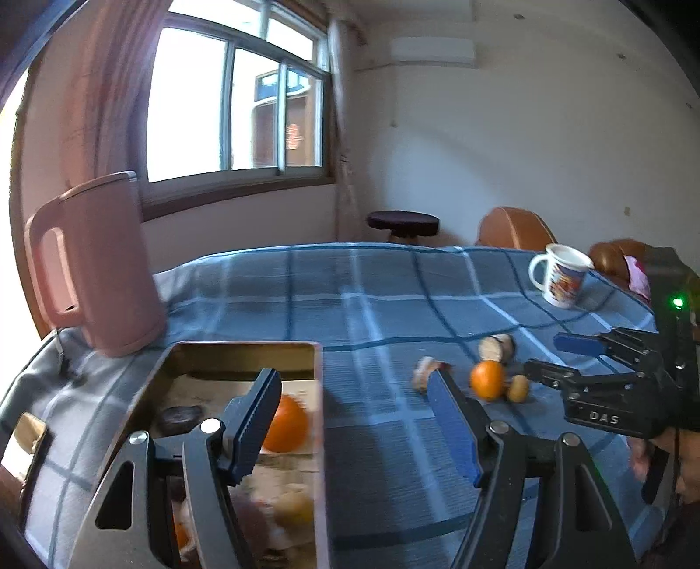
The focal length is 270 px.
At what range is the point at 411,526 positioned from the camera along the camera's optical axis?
12.4cm

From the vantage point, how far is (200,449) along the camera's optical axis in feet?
0.205

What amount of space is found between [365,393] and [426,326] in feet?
0.458

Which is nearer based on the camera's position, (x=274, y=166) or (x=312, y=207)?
(x=274, y=166)

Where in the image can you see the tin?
(316, 394)

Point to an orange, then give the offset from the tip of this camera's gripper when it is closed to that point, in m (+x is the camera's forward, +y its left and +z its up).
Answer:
[287, 422], offset (0.038, 0.045, -0.048)

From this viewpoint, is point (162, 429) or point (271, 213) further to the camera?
point (271, 213)

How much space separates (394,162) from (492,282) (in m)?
2.311

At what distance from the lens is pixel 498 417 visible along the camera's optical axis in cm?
20.1

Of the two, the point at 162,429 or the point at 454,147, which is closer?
the point at 162,429

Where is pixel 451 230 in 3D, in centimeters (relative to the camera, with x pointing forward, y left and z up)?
(242.8, -96.2, 69.2)

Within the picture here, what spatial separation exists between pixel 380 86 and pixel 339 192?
1.211 metres

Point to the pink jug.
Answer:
(96, 262)

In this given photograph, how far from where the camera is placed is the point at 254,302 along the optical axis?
0.370m

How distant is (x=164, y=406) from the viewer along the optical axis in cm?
18.5

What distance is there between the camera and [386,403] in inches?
8.89

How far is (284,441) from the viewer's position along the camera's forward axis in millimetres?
165

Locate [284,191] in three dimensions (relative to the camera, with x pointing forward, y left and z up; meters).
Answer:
(1.687, 0.463, 0.748)

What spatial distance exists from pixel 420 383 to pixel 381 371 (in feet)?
0.159

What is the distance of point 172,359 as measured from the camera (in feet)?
0.686
